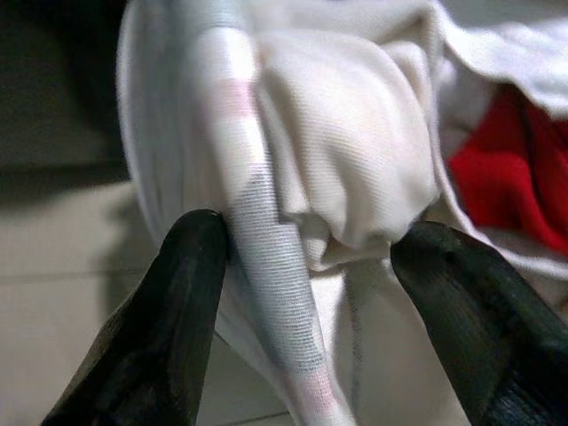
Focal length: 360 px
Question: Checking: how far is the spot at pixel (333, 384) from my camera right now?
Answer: Roughly 9.8 centimeters from the viewpoint.

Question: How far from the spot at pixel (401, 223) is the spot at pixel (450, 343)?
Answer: About 2.8 centimeters apart.

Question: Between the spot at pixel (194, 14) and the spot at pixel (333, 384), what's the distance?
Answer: Around 10.7 centimeters.

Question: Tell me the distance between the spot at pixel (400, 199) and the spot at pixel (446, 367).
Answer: approx 4.0 centimeters

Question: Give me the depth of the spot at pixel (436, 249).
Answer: Around 8.0 centimeters.

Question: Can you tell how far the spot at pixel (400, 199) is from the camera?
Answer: Around 8.6 centimeters.

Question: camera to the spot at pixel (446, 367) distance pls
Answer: It's roughly 8.0 centimeters from the lens.

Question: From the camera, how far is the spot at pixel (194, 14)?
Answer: Roughly 9.7 centimeters.

